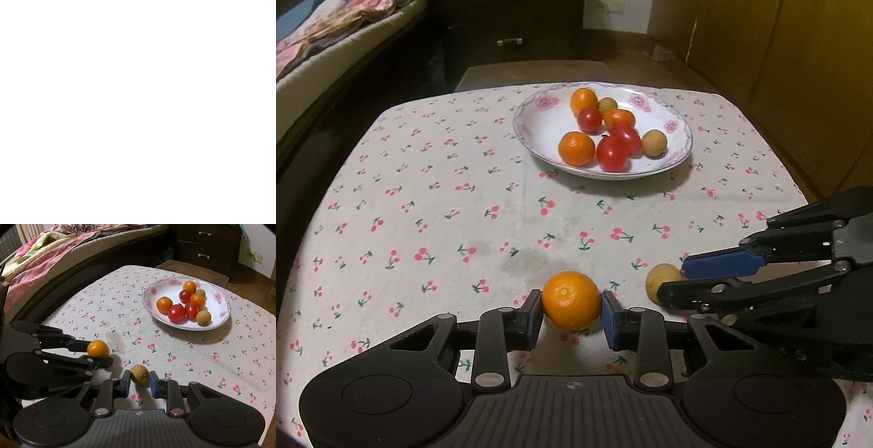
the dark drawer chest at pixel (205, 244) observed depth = 64.8 cm
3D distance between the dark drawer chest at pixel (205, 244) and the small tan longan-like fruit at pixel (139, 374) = 105.0 cm
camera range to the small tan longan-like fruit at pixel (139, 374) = 13.9 cm
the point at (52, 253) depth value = 27.3 cm
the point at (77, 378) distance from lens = 10.4 cm
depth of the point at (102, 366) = 16.9 cm
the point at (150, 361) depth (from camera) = 20.4 cm
